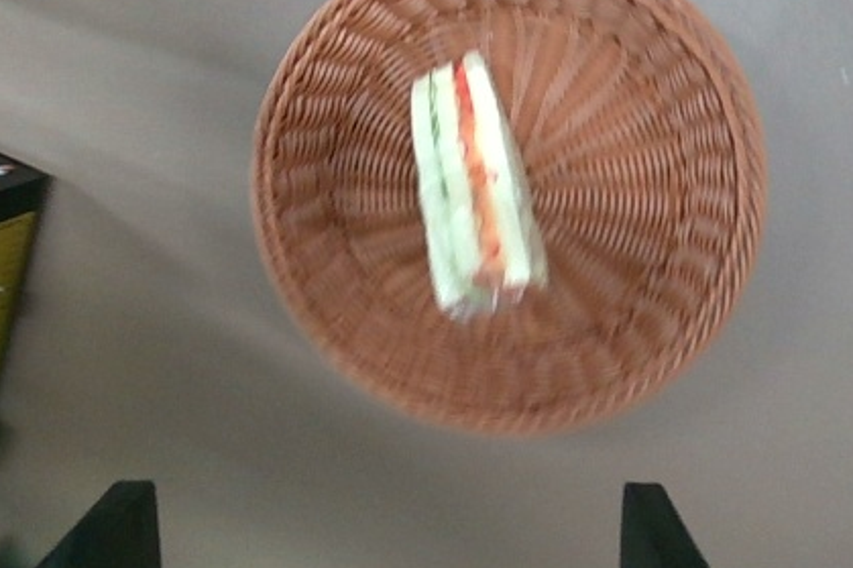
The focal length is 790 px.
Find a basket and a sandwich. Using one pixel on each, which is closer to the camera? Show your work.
Basket: pixel (652, 271), depth ≈ 49.1 cm
Sandwich: pixel (471, 188), depth ≈ 41.3 cm
Comparison: 41.3 < 49.1
Closer to the camera: sandwich
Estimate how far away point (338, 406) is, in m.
0.561
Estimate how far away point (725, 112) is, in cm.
42.3
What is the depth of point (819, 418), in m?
0.523
